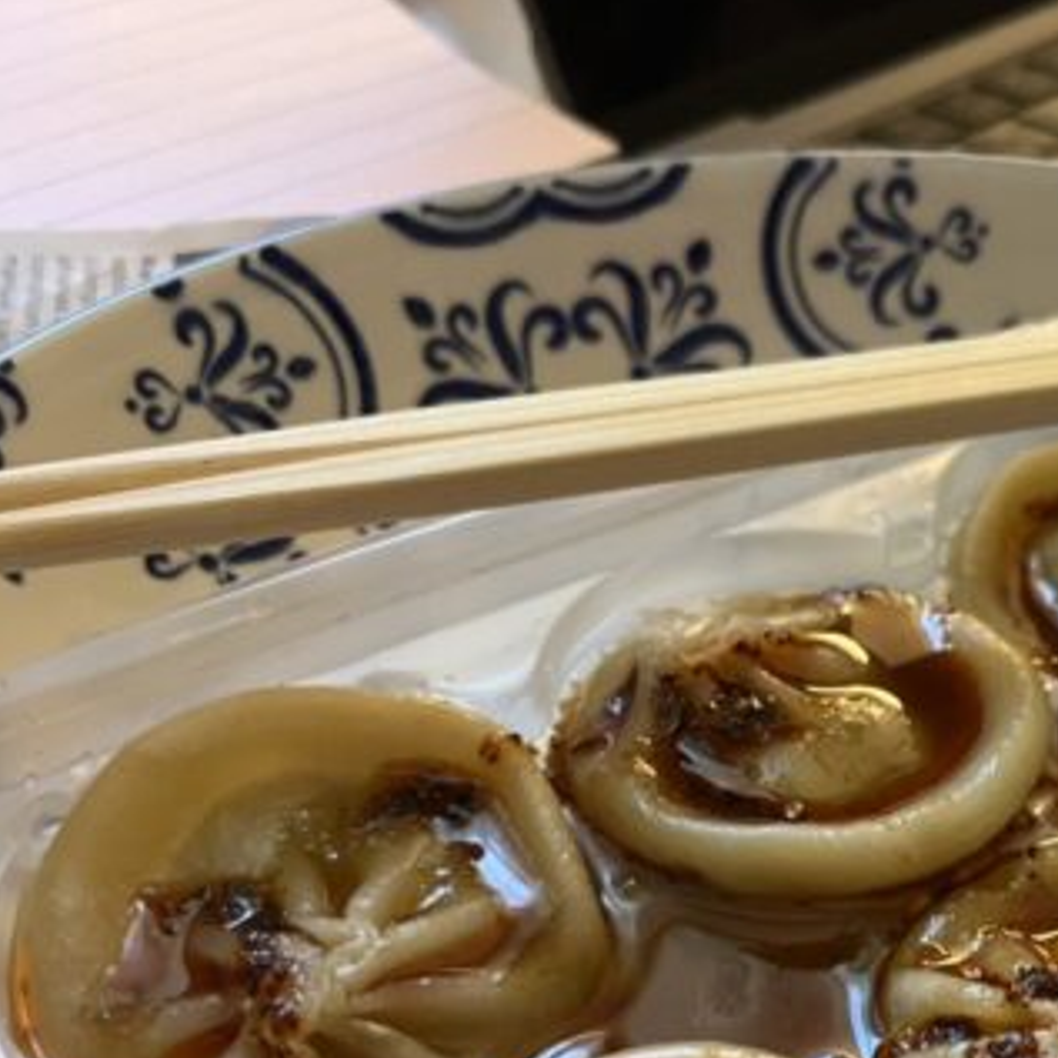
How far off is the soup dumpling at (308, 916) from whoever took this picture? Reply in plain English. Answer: Close to 27.0 cm.
